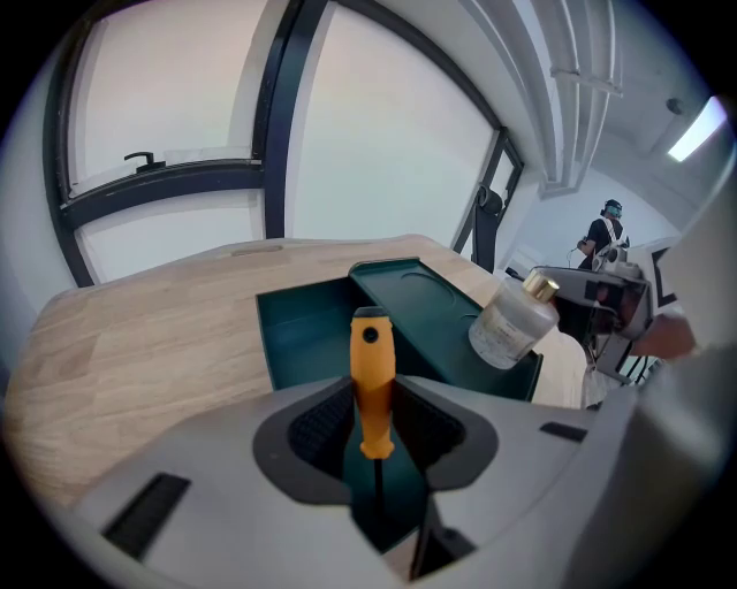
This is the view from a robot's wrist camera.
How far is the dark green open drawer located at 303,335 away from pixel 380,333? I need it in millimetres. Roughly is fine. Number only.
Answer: 130
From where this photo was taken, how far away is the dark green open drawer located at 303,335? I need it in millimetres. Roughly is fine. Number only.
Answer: 198
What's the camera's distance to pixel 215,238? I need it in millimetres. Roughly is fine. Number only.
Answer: 525
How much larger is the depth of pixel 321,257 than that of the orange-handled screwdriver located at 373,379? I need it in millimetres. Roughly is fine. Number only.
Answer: 276
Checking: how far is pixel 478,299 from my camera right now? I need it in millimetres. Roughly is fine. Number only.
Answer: 387
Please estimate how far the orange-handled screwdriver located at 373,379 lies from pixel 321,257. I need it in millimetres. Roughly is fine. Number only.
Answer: 326
